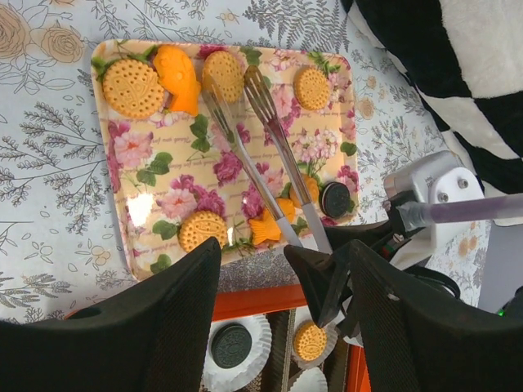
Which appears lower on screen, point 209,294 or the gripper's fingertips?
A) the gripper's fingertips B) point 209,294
B
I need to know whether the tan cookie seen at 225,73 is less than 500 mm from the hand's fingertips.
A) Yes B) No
A
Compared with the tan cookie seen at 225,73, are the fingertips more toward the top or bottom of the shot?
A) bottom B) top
A
